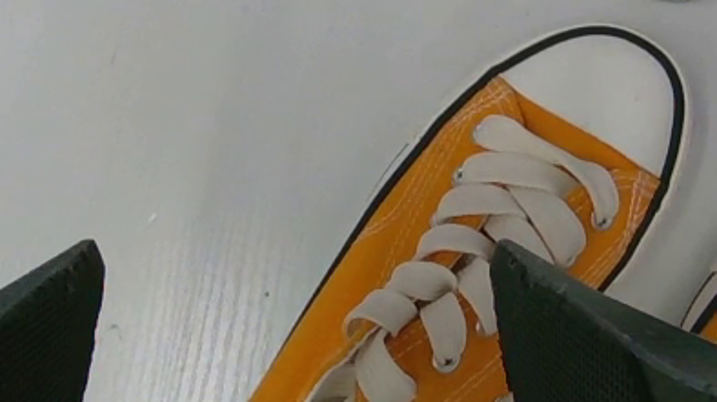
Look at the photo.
Placing a thin print of this photo face up on a lightbox and looking down, which side would the orange shoe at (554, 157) appear on: right or left?
right
Which side should I shove the orange shoe from, right or left, so it slides out of the frame across the more distant side edge?
right
